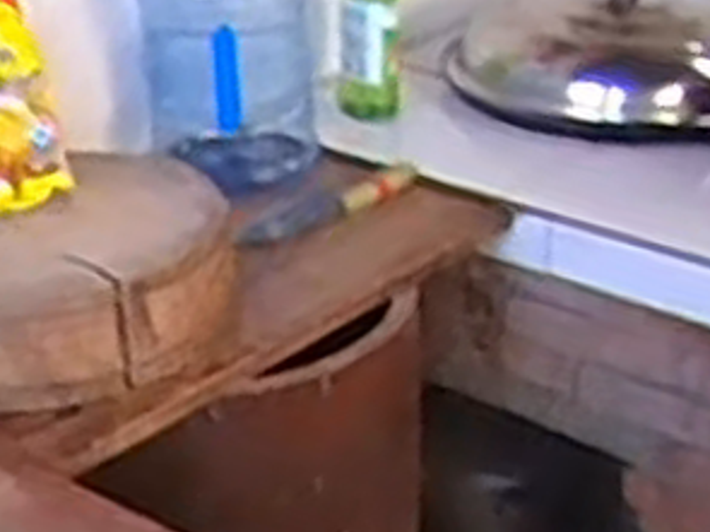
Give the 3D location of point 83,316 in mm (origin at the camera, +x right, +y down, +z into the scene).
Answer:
(-249, 47, 1503)

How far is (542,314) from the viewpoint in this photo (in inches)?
78.03

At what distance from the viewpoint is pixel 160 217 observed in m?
1.628

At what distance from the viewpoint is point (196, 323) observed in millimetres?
1589

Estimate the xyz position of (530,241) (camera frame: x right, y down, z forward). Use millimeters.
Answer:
(206, -28, 1906)

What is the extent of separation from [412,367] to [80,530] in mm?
517

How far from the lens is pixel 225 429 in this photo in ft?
5.149

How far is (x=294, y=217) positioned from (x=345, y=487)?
1.229ft

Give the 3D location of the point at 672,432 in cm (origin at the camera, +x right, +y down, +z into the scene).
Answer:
(38.3, 20.0, 194.1)

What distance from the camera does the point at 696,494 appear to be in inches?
77.29

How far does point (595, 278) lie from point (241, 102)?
0.489 metres

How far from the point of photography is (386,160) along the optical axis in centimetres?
206.5

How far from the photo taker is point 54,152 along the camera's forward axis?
68.04 inches

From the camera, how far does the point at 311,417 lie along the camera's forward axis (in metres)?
1.624

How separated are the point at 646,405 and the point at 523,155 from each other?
377mm

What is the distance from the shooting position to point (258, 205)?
1.981 m
